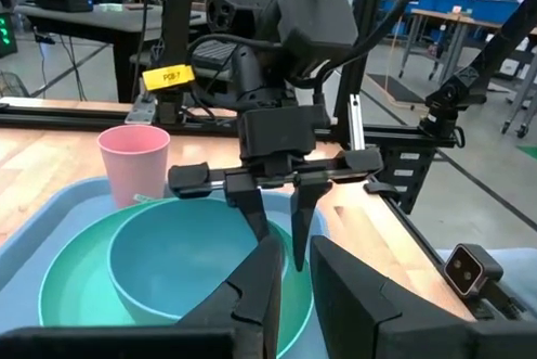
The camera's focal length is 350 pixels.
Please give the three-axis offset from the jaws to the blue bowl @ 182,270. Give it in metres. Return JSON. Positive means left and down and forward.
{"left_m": 0.089, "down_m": 0.146, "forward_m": 0.207}
